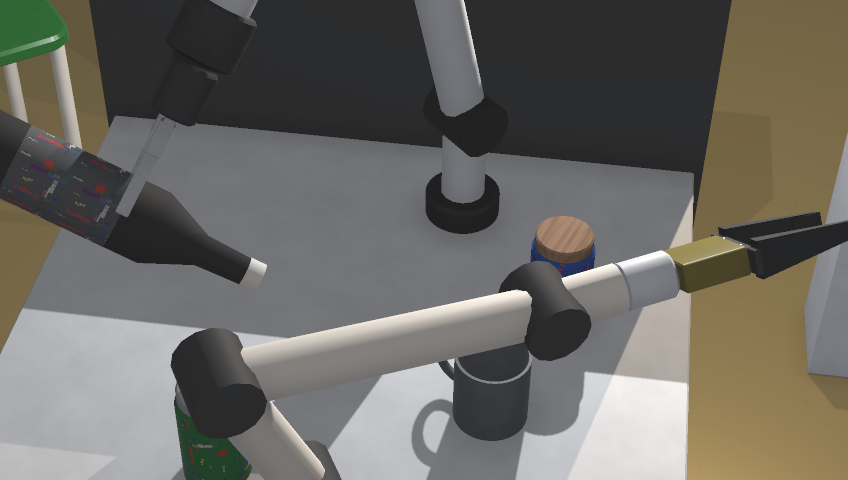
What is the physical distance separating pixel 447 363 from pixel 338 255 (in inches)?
9.23

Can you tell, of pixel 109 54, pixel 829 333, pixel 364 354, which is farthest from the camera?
pixel 829 333

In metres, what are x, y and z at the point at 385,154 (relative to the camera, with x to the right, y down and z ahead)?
(-0.047, -0.105, 1.911)

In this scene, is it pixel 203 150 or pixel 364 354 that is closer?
pixel 364 354

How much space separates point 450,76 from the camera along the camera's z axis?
65.22 inches

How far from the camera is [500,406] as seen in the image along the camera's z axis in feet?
5.033

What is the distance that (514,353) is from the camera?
5.173 feet

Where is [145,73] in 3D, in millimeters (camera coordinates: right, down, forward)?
(-343, -205, 1912)

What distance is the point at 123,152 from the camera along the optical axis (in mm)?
1908

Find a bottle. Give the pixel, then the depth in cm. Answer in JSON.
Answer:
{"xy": [94, 201], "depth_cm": 145.6}

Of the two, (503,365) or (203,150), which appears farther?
(203,150)

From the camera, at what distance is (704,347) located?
2845mm

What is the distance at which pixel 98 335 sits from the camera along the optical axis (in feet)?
5.487

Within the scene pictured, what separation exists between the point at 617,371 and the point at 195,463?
459 mm

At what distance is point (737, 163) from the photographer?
10.655 feet

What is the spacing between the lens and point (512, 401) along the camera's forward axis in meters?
1.536

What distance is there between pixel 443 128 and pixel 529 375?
32.8 cm

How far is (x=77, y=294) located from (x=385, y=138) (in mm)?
436
